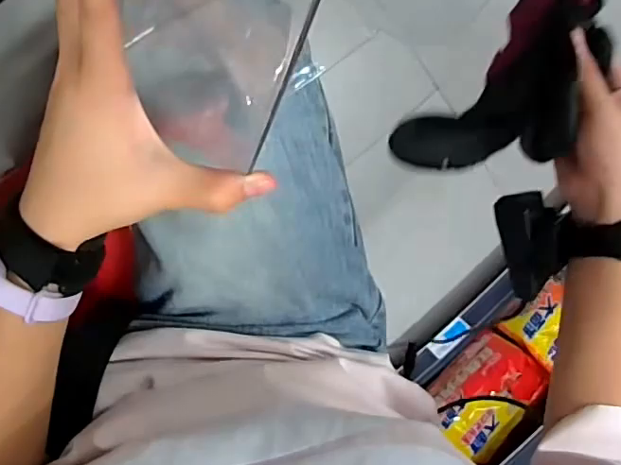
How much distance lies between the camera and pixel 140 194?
0.848 ft

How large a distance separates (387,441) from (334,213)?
219 millimetres

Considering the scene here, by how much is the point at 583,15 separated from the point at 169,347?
1.131ft

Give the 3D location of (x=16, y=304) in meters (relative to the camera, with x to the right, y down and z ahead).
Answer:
(-0.144, 0.040, 0.262)

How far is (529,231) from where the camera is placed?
358 mm

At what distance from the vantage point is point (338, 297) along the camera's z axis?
441 millimetres

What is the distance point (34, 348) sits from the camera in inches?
11.20

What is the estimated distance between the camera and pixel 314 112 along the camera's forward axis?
1.445 ft

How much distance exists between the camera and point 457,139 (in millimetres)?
403

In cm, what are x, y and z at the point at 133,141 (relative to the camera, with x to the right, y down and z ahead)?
(-8.1, -4.1, 25.4)

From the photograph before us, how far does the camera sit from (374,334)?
1.548ft

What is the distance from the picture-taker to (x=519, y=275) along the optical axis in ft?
1.23

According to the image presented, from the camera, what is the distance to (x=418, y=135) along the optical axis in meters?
0.41

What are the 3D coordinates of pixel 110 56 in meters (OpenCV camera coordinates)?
(-0.087, -0.076, 0.235)
